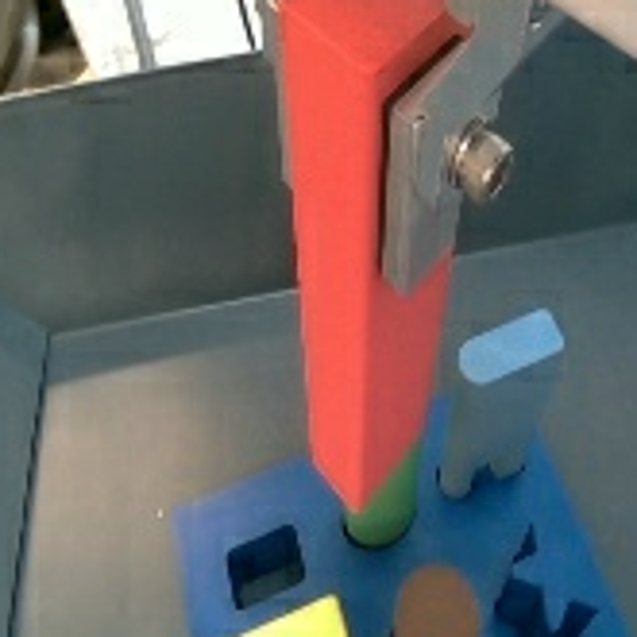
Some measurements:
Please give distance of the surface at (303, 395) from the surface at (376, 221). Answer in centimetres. Roughly 32.8 centimetres in a straight line.
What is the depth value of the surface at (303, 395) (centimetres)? That's 46.0 centimetres.
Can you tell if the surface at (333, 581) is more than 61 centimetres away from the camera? Nope.
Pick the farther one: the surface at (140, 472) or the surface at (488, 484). Farther: the surface at (140, 472)
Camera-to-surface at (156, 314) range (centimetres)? That's 50.2 centimetres.
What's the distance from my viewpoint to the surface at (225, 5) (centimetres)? Looks like 47.2 centimetres.
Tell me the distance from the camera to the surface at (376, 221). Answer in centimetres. The camera is 13.8 centimetres from the surface at (376, 221).
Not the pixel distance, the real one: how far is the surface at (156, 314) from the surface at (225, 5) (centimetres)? Straight line: 19.4 centimetres.
